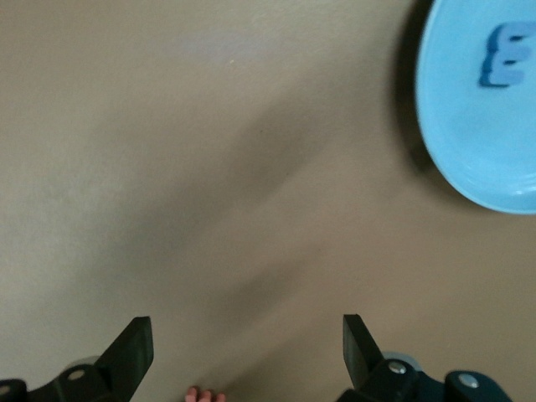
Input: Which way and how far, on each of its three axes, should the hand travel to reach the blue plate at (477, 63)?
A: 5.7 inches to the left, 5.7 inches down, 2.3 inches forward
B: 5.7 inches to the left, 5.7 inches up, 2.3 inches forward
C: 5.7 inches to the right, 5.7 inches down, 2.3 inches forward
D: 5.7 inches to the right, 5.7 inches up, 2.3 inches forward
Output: D
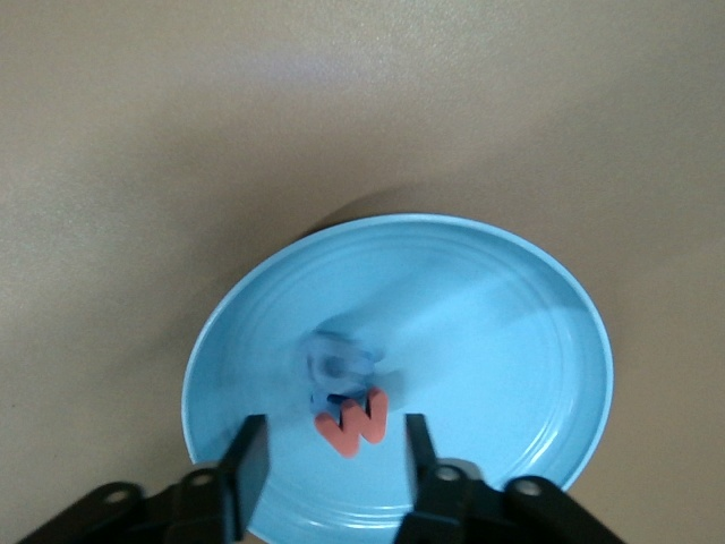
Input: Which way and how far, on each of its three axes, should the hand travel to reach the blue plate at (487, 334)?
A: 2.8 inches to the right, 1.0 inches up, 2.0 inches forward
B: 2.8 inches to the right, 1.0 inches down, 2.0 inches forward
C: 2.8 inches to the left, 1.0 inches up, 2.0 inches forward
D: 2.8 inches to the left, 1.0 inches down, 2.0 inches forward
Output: A
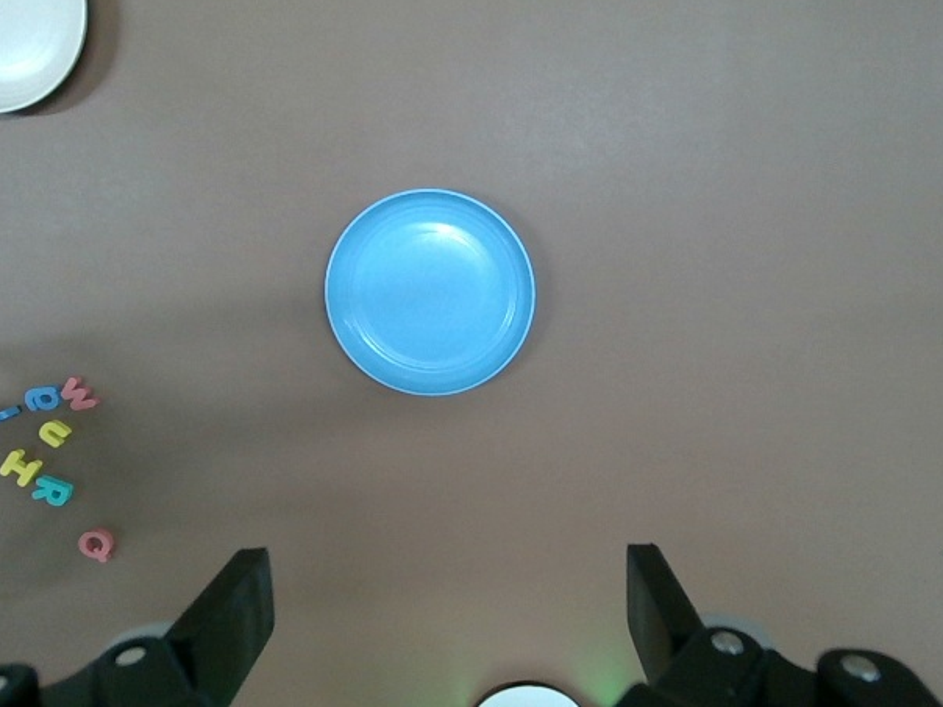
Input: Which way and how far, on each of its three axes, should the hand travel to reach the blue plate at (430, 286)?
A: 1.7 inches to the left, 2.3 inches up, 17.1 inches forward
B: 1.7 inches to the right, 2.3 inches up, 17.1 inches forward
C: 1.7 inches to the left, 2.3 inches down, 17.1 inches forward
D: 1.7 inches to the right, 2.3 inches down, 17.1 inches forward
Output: A
